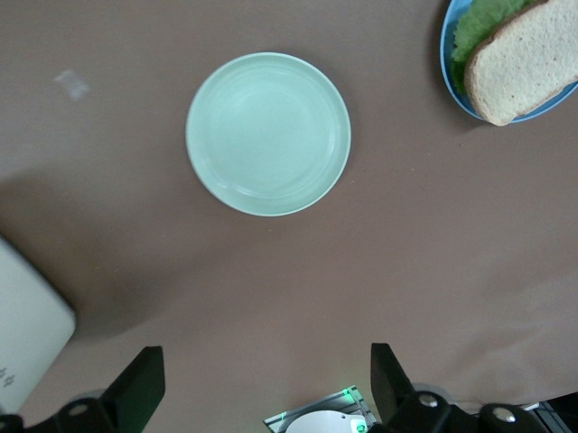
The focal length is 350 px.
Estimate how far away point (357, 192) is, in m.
0.489
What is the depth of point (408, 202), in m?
0.501
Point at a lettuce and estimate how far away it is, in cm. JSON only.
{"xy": [484, 15], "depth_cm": 38.5}
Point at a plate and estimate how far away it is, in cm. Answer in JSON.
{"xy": [269, 130], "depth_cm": 43.8}
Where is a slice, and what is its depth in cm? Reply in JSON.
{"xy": [526, 62], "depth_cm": 38.7}
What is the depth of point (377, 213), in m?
0.505
